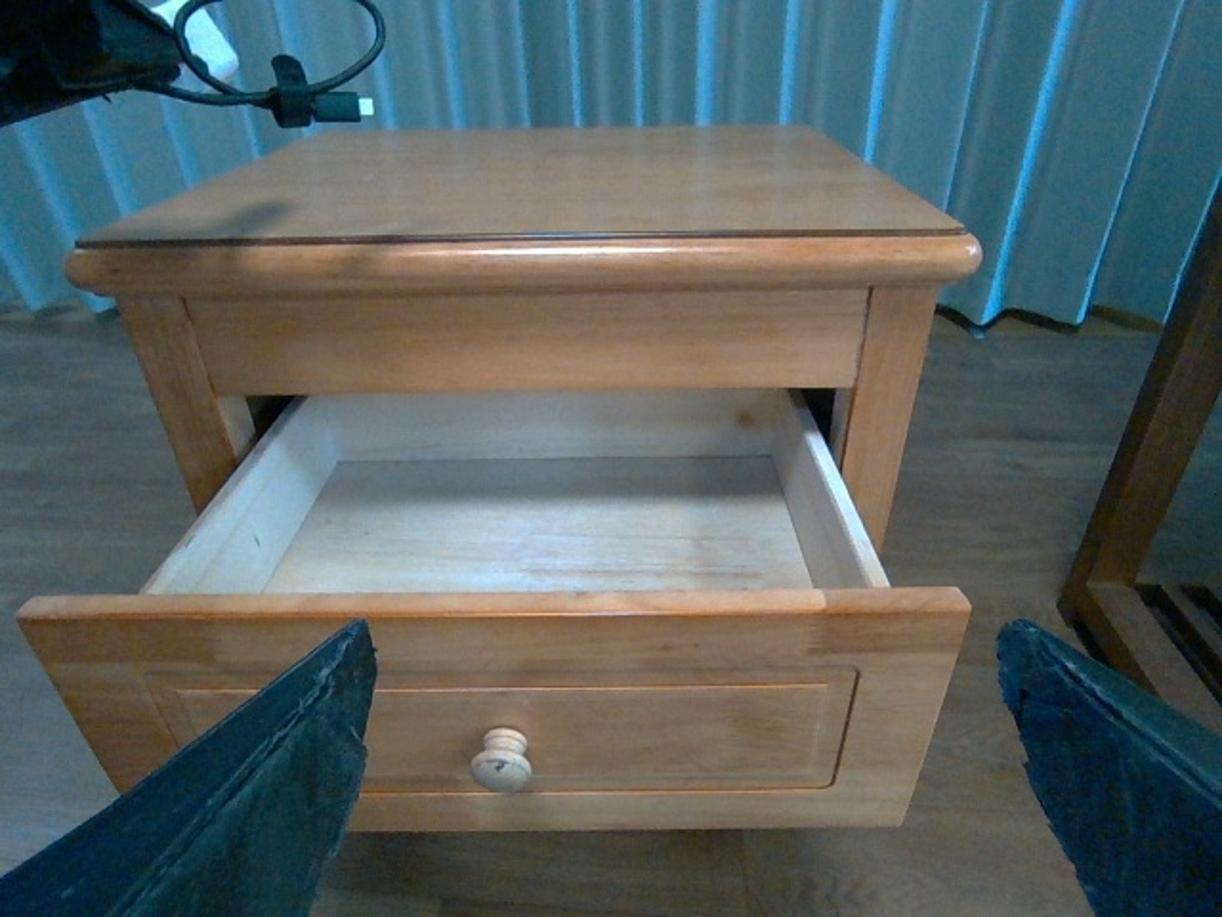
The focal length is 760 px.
Prompt: What does the round knob at pixel (503, 757) measure across? Roughly is fine.
Response: 1 inch

Prompt: Estimate depth: the drawer at pixel (631, 715). Roughly is fine.
Response: 13 inches

